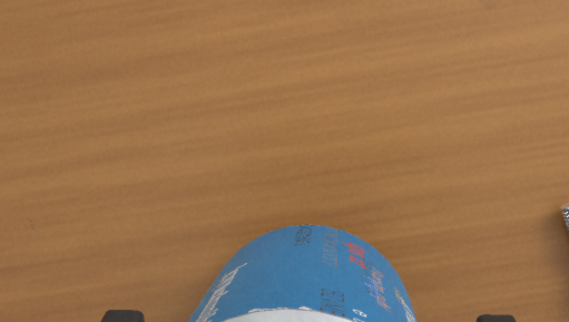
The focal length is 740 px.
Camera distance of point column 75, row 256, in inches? Its depth is about 10.6 inches.
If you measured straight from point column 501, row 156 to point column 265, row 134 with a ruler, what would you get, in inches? Around 3.3 inches.
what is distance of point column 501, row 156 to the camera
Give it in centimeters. Roughly 25.6 centimeters from the viewpoint.
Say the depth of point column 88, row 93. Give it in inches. 10.4 inches, roughly.
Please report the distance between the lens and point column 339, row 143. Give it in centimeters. 25.9 centimeters from the camera.
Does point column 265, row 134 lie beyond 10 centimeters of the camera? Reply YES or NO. YES
